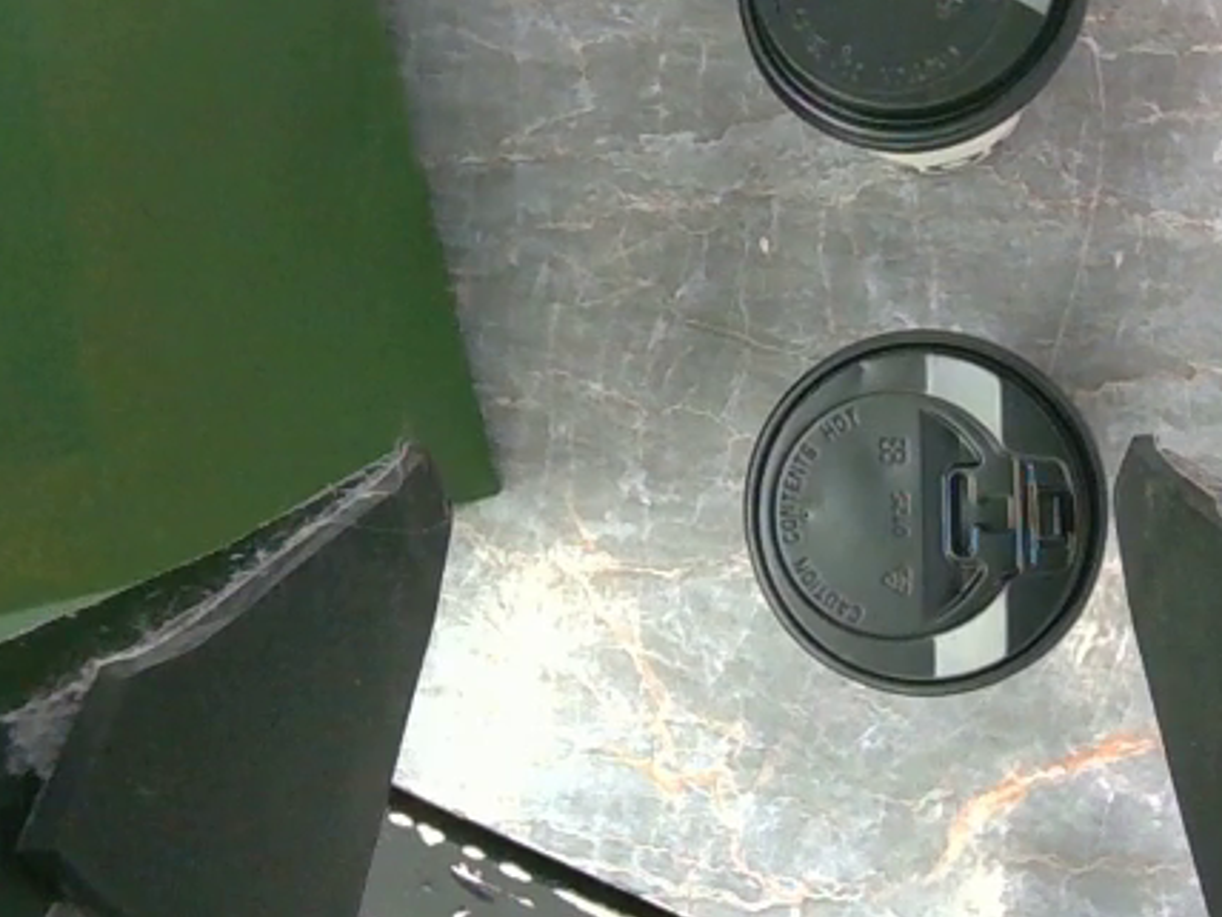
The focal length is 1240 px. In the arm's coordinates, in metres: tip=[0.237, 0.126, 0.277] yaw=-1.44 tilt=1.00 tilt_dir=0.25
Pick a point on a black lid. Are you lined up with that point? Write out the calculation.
Black lid: at (926, 484)
Going straight down, the gripper lands at: (899, 473)
Offset right in the picture ≈ 0.007 m
Offset up in the picture ≈ -0.002 m
Picture right, in the arm's axes = (cos(yaw), sin(yaw)) = (cos(-1.44), sin(-1.44)) = (0.130, -0.991)
Picture up, in the arm's axes = (-sin(yaw), cos(yaw)) = (0.991, 0.130)
Move = offset right · picture right + offset up · picture up = 0.007 · (0.130, -0.991) + (-0.002) · (0.991, 0.130) = (-0.001, -0.007) m
Target = tip + move = (0.237, 0.126) + (-0.001, -0.007) = (0.236, 0.119) m
Length of the move = √((-0.001)² + (-0.007)²) = 0.007 m
Lined up (within 0.02 m)? 0.007 < 0.02, so yes
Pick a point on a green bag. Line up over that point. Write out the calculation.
Green bag: at (9, 189)
Going straight down, the gripper lands at: (899, 473)
Offset right in the picture ≈ -0.139 m
Offset up in the picture ≈ 0.048 m
Picture right, in the arm's axes = (cos(yaw), sin(yaw)) = (cos(-1.44), sin(-1.44)) = (0.130, -0.991)
Picture up, in the arm's axes = (-sin(yaw), cos(yaw)) = (0.991, 0.130)
Move = offset right · picture right + offset up · picture up = -0.139 · (0.130, -0.991) + 0.048 · (0.991, 0.130) = (0.029, 0.144) m
Target = tip + move = (0.237, 0.126) + (0.029, 0.144) = (0.266, 0.270) m
Length of the move = √(0.029² + 0.144²) = 0.147 m
Lined up before the move (within 0.02 m)? 0.147 ≥ 0.02, so no
